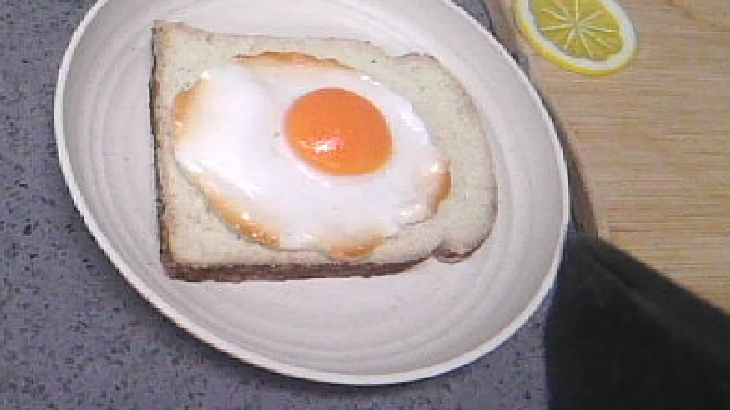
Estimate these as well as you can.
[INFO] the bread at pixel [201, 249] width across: 13.5 cm
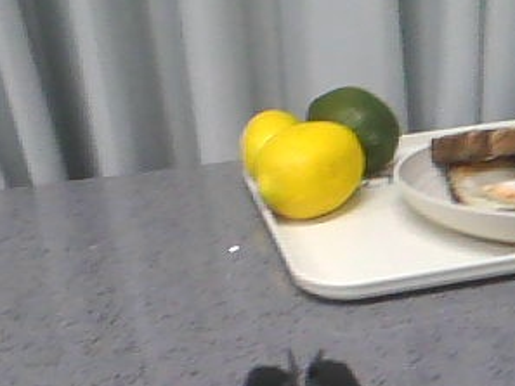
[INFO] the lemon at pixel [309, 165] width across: 7.4 cm
